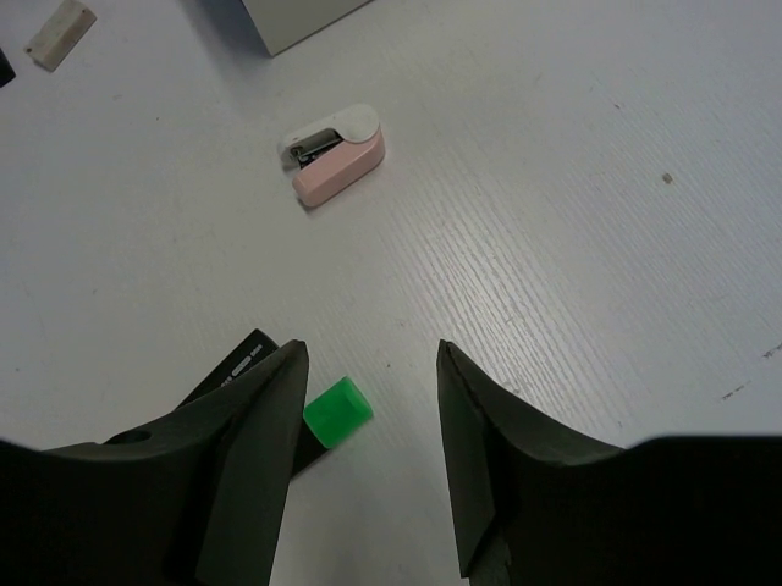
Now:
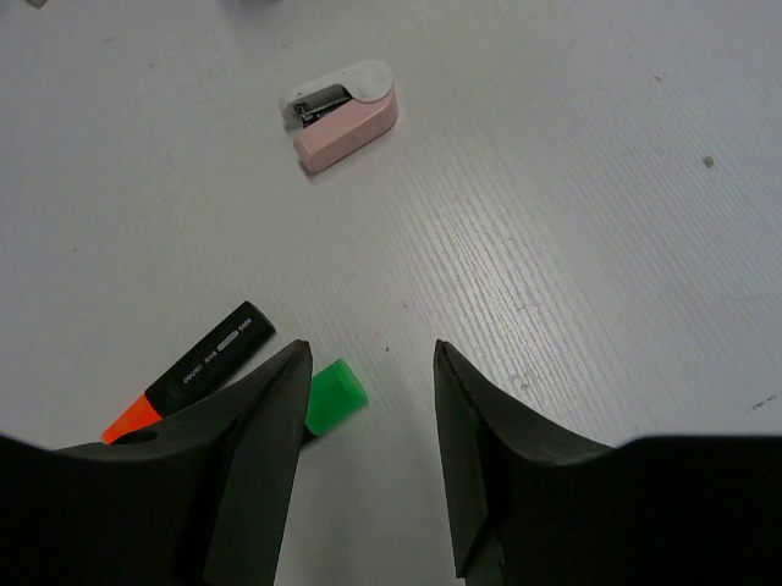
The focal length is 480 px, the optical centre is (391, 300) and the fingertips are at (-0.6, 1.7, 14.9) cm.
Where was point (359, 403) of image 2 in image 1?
[366, 416]
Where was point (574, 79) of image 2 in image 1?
[542, 111]
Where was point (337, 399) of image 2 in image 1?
[345, 414]
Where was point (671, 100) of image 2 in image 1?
[630, 125]
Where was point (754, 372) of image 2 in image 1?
[722, 366]
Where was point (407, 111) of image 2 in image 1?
[394, 148]
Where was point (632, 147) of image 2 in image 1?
[598, 168]
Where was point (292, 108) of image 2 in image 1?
[289, 151]
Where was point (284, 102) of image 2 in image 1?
[281, 147]
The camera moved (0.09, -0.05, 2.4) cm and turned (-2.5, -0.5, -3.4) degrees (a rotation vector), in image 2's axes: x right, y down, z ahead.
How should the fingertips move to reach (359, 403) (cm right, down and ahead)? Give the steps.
Same point in image 1: (366, 416)
Lens distortion: small, but the shift is too small to rely on once the turn is undone
Depth ≈ 24.2 cm
Right of the camera = (x - centre x) × depth / focal length = (359 - 391) × 24.2 / 480 = -1.6 cm
Down from the camera = (y - centre y) × depth / focal length = (403 - 300) × 24.2 / 480 = 5.2 cm
From the fingertips = (right, down, depth) - fingertips = (-1.6, 5.2, 24.2) - (-0.6, 1.7, 14.9) = (-1.0, 3.5, 9.3) cm
Would closing now pinch that exact spot? no
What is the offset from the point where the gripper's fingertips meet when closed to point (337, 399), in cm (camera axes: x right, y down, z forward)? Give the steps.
Same point in image 1: (345, 414)
Lens distortion: small
With the camera's turn undone = (345, 414) rotated by (2.5, 0.5, 3.4) degrees = (344, 389)
Shift in y = 389 - 399 = -10 px
Pixels from centre = 389 - 300 = 89 px
Depth = (focal length × move down - pixels from centre × move ahead) / shift = (480 × (-0.05) - 89 × 2.4) / (-10) = (-24 - 213.6) / (-10) = -237.6 / (-10) = 23.8 cm
Right of the camera = (x - centre x) × depth / focal length = (337 - 391) × 23.8 / 480 = -2.7 cm
Down from the camera = (y - centre y) × depth / focal length = (399 - 300) × 23.8 / 480 = 4.9 cm
From the fingertips = (right, down, depth) - fingertips = (-2.7, 4.9, 23.8) - (-0.6, 1.7, 14.9) = (-2.1, 3.2, 8.9) cm
Would closing now pinch that exact spot? no
